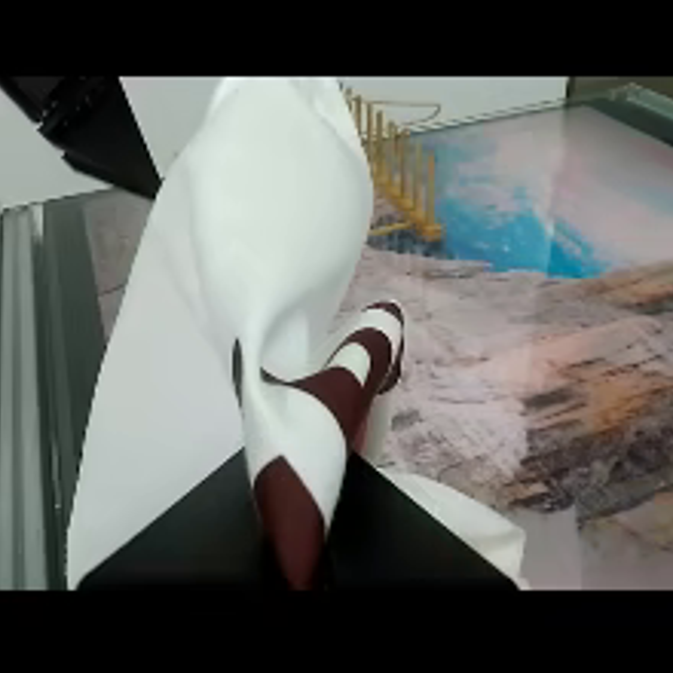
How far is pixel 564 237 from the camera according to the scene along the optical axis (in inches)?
33.86

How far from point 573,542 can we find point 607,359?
0.225m

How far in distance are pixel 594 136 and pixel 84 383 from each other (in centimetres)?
87.7

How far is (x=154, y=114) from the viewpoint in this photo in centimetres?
100.5

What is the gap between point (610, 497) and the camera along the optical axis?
1.715 feet

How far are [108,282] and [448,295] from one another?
0.382 meters

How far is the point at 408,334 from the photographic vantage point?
0.703 metres

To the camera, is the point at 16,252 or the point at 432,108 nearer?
the point at 16,252

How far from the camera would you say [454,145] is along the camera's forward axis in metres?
1.128

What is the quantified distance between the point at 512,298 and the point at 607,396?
17.1 centimetres

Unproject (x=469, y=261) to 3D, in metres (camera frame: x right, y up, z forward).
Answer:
(0.152, 0.086, 0.823)

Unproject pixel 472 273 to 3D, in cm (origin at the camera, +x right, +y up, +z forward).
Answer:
(15.2, 7.0, 79.9)

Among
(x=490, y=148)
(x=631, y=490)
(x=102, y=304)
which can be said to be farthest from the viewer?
(x=490, y=148)

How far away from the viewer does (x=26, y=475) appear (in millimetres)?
544

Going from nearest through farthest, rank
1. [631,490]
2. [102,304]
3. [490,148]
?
[631,490] < [102,304] < [490,148]

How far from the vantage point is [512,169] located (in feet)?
3.410

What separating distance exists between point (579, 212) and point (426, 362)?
376 millimetres

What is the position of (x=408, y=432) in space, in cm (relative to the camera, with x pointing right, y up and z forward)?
(6.0, -8.1, 58.7)

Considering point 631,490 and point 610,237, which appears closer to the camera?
point 631,490

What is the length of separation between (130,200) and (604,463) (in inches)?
28.50

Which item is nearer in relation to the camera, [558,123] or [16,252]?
[16,252]

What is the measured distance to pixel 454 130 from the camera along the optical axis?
1.190 m

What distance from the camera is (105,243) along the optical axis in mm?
878
